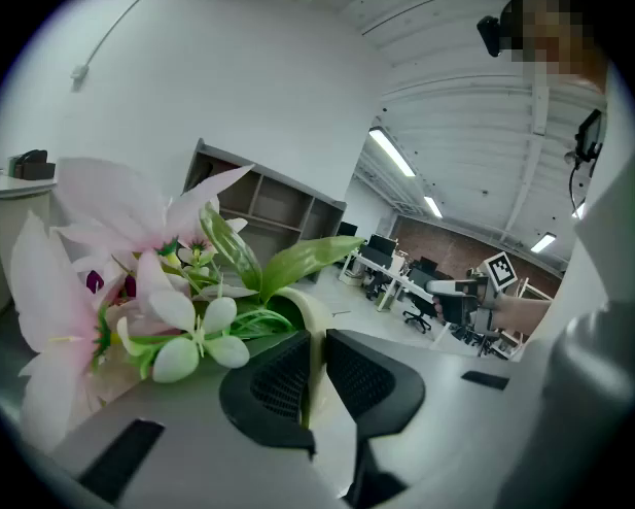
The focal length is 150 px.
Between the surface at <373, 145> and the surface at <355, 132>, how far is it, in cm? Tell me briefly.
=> Taking depth into account, the surface at <355, 132> and the surface at <373, 145> are 207.6 cm apart.
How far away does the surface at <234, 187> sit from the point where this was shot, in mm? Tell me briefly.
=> From where the picture was taken, the surface at <234, 187> is about 715 mm away.
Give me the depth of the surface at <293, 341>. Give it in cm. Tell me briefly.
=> Relative to the camera, the surface at <293, 341> sits at a depth of 8.7 cm.
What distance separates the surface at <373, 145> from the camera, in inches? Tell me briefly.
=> The surface at <373, 145> is at a depth of 99.0 in.
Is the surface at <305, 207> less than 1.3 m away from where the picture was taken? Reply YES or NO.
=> YES
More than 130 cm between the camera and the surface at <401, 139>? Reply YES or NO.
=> YES
